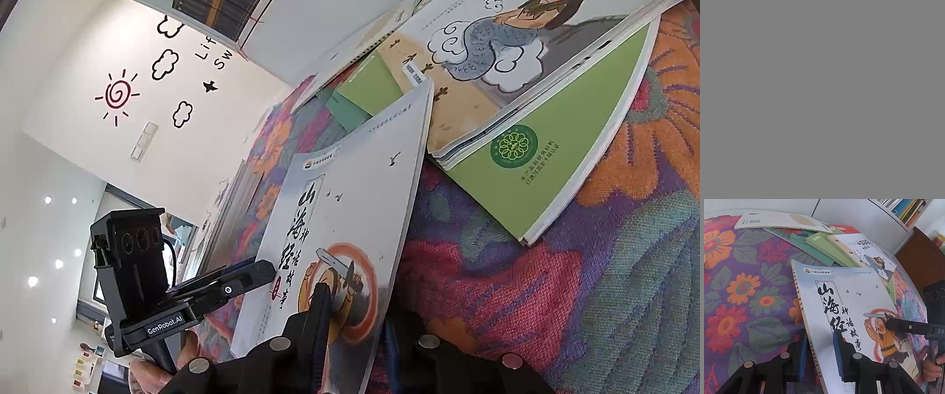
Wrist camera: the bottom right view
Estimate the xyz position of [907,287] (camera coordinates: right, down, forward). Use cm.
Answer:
(29.1, -3.5, 34.8)

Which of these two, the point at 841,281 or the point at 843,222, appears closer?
the point at 841,281

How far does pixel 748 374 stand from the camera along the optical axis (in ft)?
0.164

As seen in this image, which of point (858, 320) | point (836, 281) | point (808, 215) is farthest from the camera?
point (808, 215)

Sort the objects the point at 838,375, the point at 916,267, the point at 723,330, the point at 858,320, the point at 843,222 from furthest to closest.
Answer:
the point at 916,267, the point at 843,222, the point at 858,320, the point at 838,375, the point at 723,330

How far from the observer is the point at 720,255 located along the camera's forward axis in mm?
119

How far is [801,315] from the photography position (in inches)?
5.00

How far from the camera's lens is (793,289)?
0.143m

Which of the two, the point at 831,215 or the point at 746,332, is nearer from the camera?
the point at 746,332

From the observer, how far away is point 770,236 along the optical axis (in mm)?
186

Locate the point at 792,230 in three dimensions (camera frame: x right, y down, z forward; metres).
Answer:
(-0.066, -0.141, 0.220)

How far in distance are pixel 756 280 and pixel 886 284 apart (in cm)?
25.4

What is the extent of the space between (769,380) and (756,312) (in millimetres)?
74

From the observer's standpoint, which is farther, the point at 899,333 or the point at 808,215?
the point at 808,215

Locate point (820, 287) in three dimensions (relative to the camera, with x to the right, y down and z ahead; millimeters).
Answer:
(-6, -11, 156)

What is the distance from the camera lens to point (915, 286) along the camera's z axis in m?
0.472

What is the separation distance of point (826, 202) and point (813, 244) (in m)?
0.276

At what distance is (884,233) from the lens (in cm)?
48.2

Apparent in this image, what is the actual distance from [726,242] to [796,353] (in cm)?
20.4

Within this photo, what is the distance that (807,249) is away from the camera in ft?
0.658

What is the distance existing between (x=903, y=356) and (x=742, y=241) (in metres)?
0.329

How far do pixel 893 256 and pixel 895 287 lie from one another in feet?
1.238

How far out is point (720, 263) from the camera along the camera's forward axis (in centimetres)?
11.3
